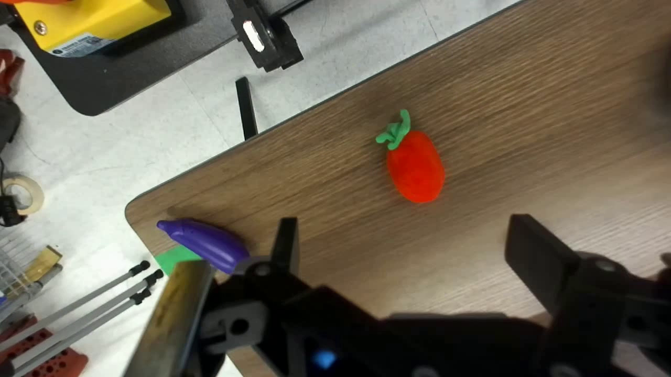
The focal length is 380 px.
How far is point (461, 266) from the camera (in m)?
0.387
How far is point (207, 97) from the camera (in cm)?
102.1
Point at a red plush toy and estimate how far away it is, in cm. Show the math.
Position in the image: (417, 167)
Edges: (396, 122), (429, 201)
Size in pixels = sqrt((429 - 396)**2 + (201 - 122)**2) = 86 px
Actual size ~ 6.7 cm
Depth = focal length * actual size / size in pixels = 380 * 6.7 / 86 = 29.6 cm
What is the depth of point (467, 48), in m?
0.312
